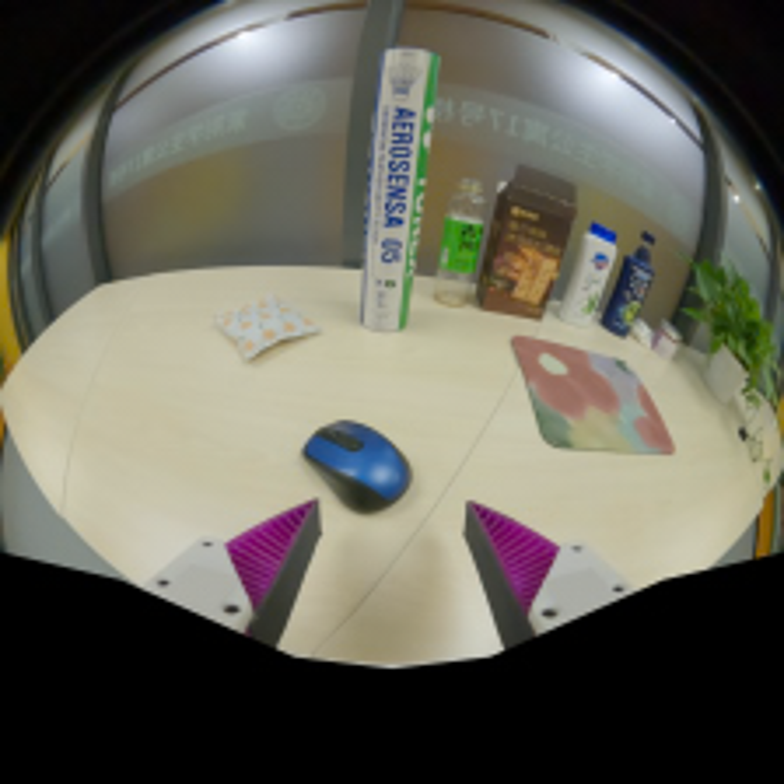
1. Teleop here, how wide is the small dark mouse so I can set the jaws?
5.6 centimetres
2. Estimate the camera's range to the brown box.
36.2 centimetres
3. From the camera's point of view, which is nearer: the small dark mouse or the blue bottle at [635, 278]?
The small dark mouse
